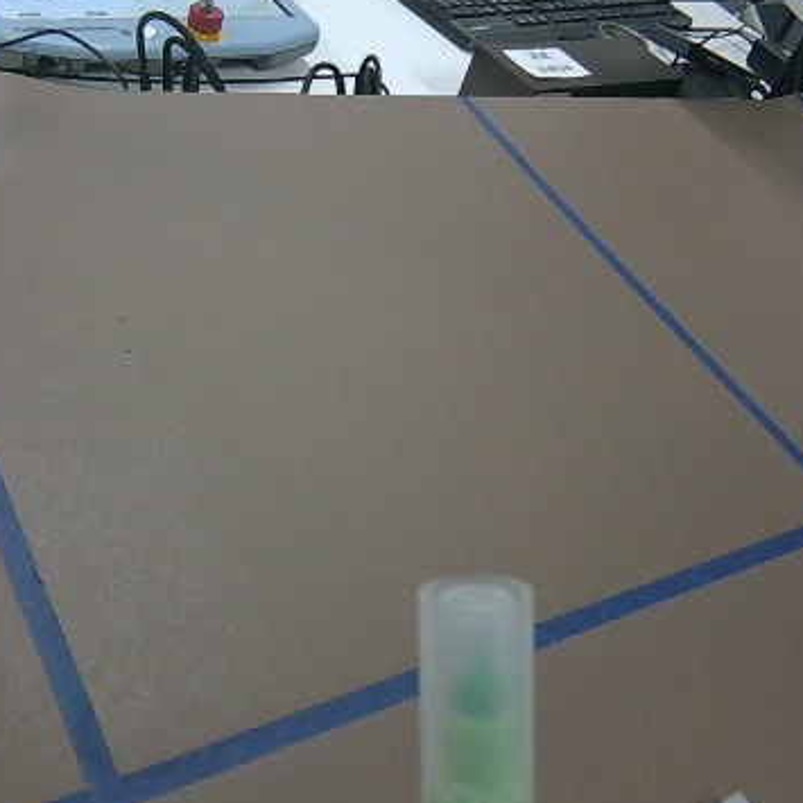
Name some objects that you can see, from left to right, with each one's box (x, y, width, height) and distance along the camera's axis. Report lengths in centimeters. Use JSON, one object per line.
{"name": "red cylinder", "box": [188, 0, 36, 43], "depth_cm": 86.0}
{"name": "black box", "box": [459, 34, 224, 63], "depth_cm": 102.8}

